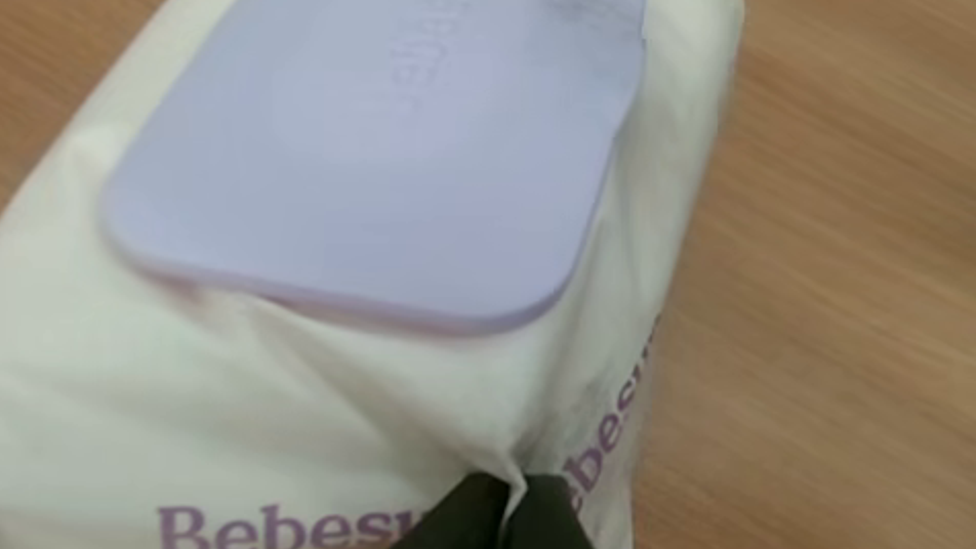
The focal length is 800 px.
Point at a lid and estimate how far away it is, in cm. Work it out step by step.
Position in the image: (384, 138)
Edges: (189, 63), (614, 136)
Size in the image = √((614 - 189)² + (136 - 63)²) = 431 px
Real size ≈ 7.1 cm
Depth = focal length × real size / size in the image = 800 × 7.1 / 431 = 13.2 cm
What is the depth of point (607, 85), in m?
0.14
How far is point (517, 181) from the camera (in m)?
0.13
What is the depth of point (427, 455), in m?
0.12
